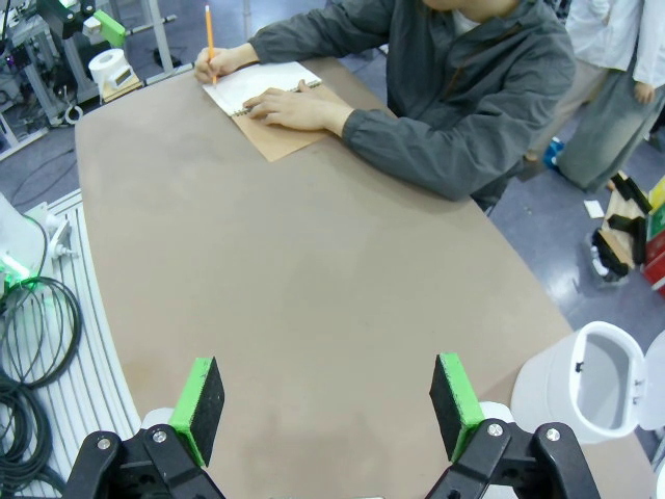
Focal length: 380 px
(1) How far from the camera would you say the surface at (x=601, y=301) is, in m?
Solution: Roughly 1.565 metres.
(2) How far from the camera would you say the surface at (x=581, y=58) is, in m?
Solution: Roughly 1.181 metres.
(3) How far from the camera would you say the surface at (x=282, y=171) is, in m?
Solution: Roughly 0.602 metres.
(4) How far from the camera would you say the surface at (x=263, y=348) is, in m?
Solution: Roughly 0.461 metres.
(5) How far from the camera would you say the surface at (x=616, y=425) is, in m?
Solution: Roughly 0.325 metres.
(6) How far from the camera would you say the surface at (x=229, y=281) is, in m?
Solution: Roughly 0.502 metres.
